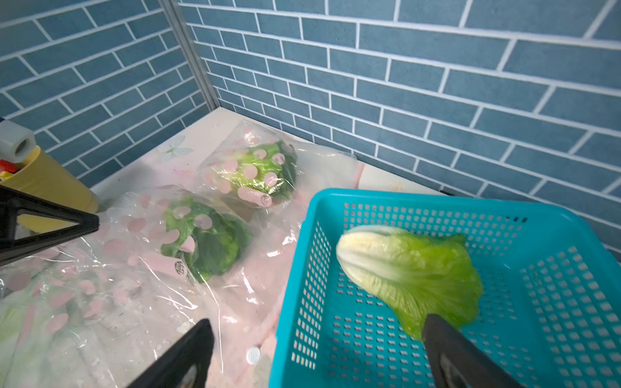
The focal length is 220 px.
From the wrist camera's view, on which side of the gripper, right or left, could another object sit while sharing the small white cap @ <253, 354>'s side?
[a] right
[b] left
[b]
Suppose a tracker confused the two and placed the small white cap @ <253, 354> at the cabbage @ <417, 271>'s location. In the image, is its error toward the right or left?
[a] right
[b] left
[a]
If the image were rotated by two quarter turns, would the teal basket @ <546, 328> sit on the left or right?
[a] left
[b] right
[a]
